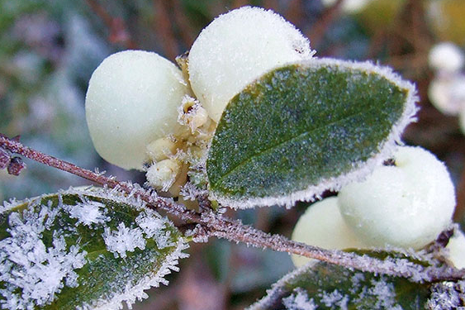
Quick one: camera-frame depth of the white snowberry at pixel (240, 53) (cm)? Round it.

9 centimetres

